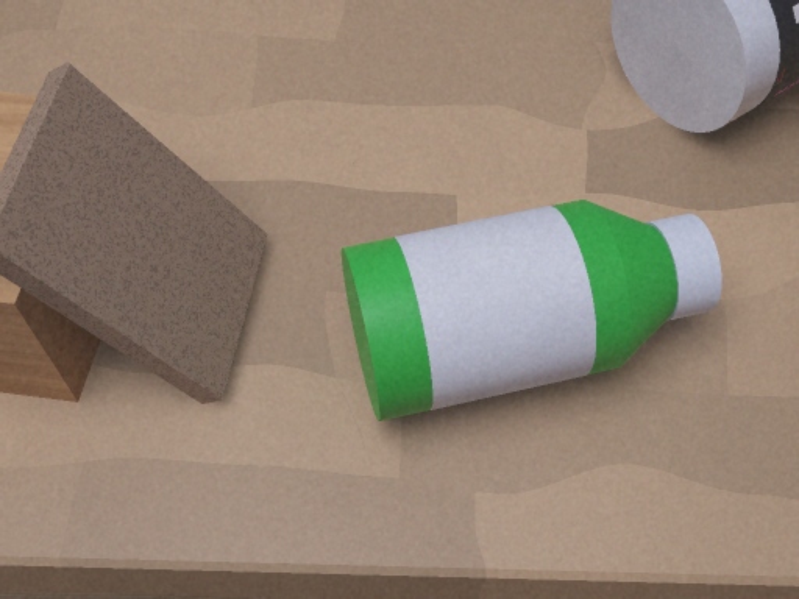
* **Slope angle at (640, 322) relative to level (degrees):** 69°
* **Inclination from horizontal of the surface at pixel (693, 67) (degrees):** 90°
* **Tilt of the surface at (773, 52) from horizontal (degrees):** 65°
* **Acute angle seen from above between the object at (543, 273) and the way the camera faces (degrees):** 77°
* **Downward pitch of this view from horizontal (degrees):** 57°
